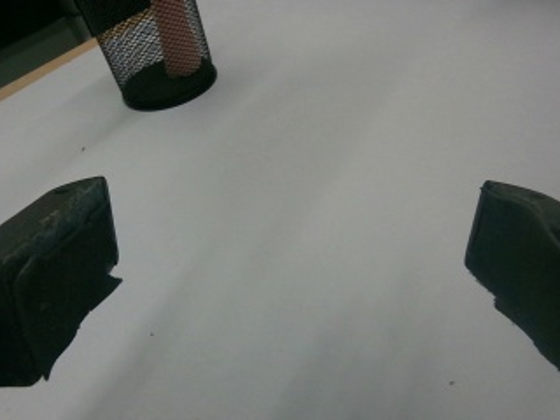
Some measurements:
the spot at (x=7, y=205) camera distance: 24 centimetres
3D distance between the spot at (x=377, y=230) and the spot at (x=105, y=69): 34 centimetres
distance from camera to the spot at (x=503, y=21): 32 centimetres
Euclidean the spot at (x=179, y=81)–the spot at (x=503, y=21): 27 centimetres
the spot at (x=389, y=245) distance to camera: 17 centimetres
the spot at (x=105, y=69) observed depth: 38 centimetres
